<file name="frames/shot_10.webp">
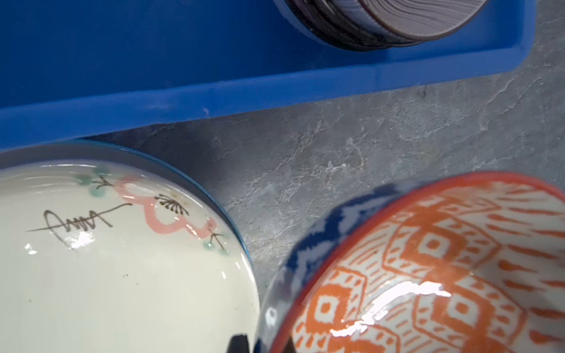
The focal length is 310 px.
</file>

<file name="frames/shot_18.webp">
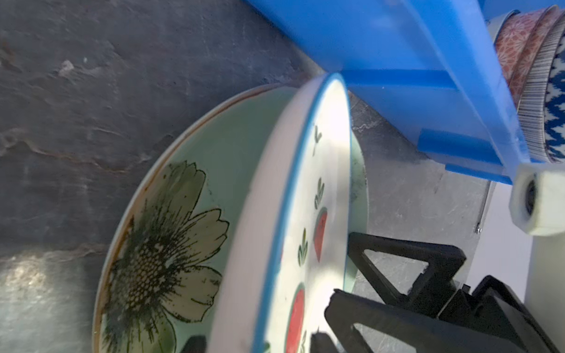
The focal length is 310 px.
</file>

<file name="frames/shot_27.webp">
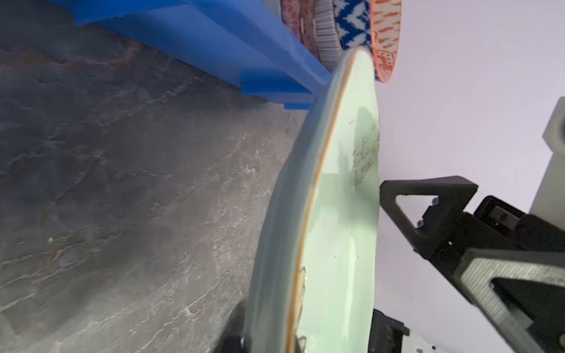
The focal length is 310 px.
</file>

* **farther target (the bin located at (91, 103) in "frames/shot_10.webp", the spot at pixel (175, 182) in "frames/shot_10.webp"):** spot at pixel (175, 182) in "frames/shot_10.webp"
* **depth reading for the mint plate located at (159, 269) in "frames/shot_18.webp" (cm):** 14.1
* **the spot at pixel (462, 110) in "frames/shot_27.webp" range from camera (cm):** 69.5
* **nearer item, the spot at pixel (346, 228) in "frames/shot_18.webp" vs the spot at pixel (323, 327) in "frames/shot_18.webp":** spot at pixel (323, 327) in "frames/shot_18.webp"
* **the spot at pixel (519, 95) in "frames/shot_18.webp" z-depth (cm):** 25.3
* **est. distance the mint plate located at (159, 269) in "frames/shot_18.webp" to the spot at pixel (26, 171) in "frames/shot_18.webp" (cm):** 6.5
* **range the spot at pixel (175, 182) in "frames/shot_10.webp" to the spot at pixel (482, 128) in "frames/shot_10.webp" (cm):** 30.7
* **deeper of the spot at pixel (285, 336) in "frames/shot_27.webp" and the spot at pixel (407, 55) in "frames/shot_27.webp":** spot at pixel (407, 55) in "frames/shot_27.webp"
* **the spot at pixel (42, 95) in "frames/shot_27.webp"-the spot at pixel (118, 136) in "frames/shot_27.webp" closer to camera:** spot at pixel (42, 95) in "frames/shot_27.webp"
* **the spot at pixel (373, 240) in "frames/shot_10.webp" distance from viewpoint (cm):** 12.7
